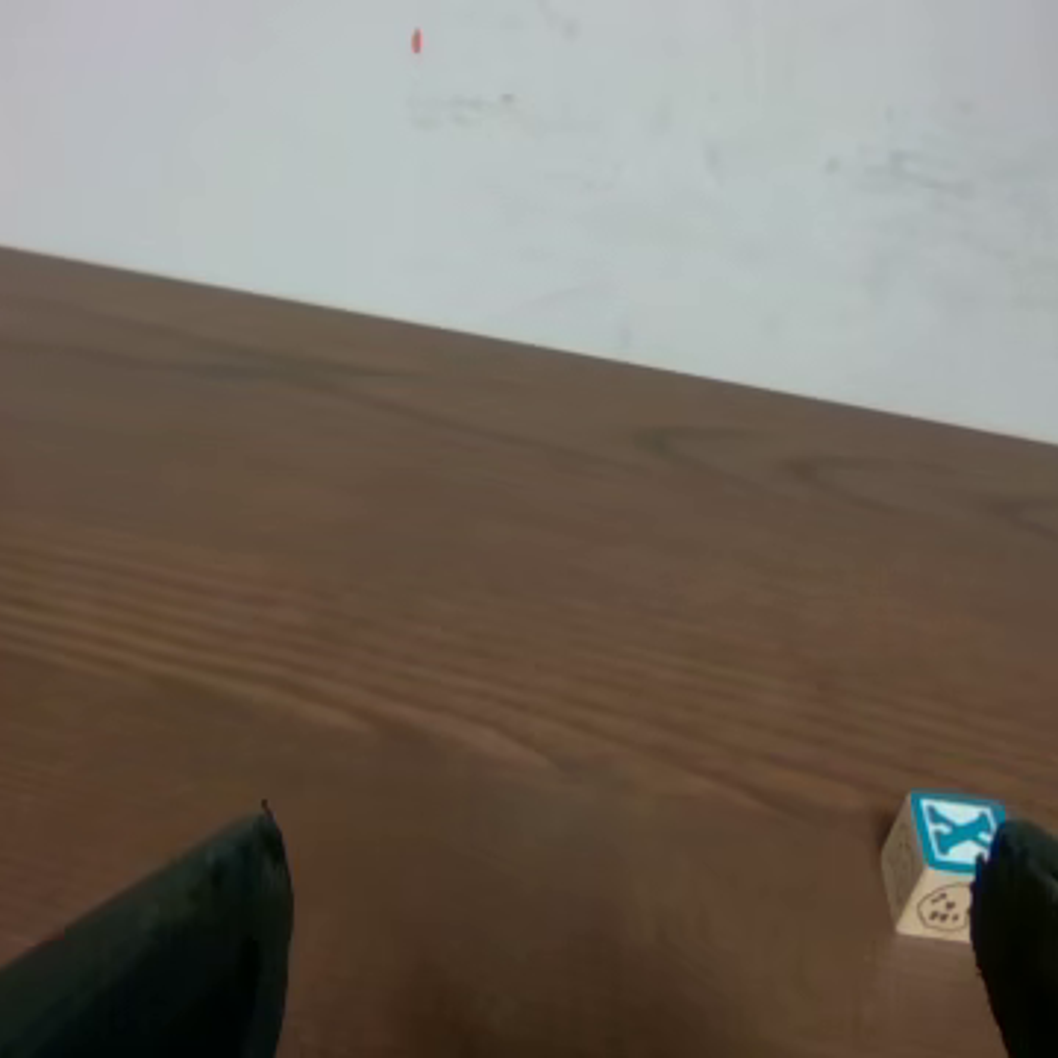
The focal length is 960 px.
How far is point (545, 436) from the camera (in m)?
0.515
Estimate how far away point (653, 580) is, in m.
0.419
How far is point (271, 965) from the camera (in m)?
0.094
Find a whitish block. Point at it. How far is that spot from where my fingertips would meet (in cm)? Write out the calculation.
Where the fingertips would meet: pixel (625, 869), depth ≈ 9.5 cm
Whitish block: pixel (944, 827), depth ≈ 28.2 cm
Ahead = object depth − fingertip depth = 28.2 − 9.5 = 18.7 cm
Right of the fingertips ≈ 9.3 cm
Down from the fingertips ≈ 5.4 cm
Straight-line distance = √(ahead² + right² + down²) = √(18.7² + 9.3² + 5.4²) = 21.6 cm
